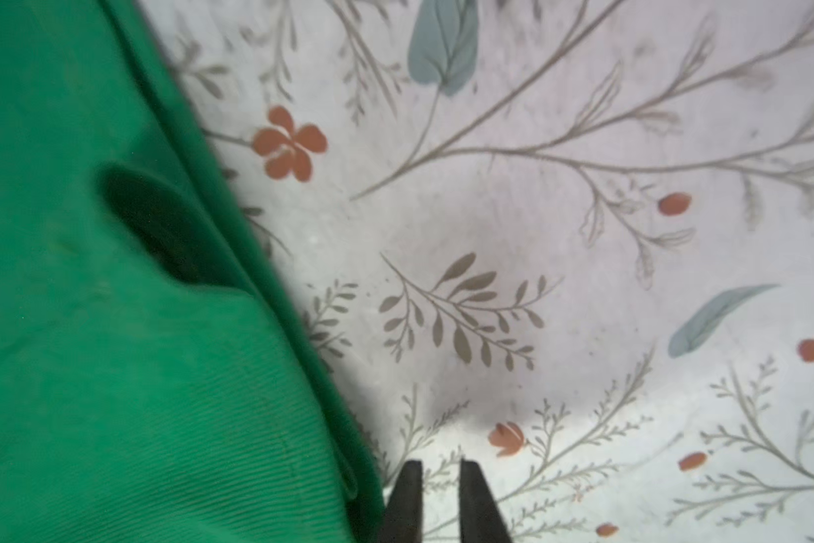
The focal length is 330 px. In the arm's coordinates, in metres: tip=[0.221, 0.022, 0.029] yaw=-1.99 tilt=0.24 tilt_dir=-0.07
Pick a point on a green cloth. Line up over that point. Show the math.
Green cloth: pixel (167, 455)
Where the gripper would land: (442, 440)
Offset right in the picture ~ -0.091 m
Offset up in the picture ~ -0.003 m
Picture right, in the arm's axes = (cos(yaw), sin(yaw)) = (cos(-1.99), sin(-1.99)) = (-0.407, -0.913)
Picture up, in the arm's axes = (-sin(yaw), cos(yaw)) = (0.913, -0.407)
Move = offset right * picture right + offset up * picture up = -0.091 * (-0.407, -0.913) + (-0.003) * (0.913, -0.407) = (0.034, 0.084) m
New position = tip + move = (0.221, 0.022) + (0.034, 0.084) = (0.255, 0.106) m
Length of the move = sqrt(0.034**2 + 0.084**2) = 0.091 m
Already lined up (within 0.02 m)? 0.091 >= 0.02, so no
